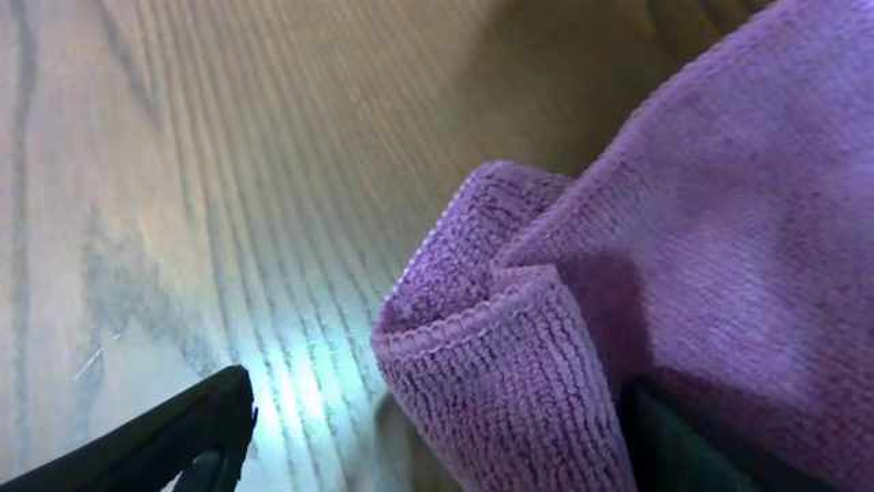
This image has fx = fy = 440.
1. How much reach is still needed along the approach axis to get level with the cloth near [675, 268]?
~1.2 centimeters
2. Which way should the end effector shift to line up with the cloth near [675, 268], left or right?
right
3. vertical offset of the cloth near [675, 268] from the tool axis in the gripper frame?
2.8 centimeters up
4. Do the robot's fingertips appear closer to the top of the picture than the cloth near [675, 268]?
no
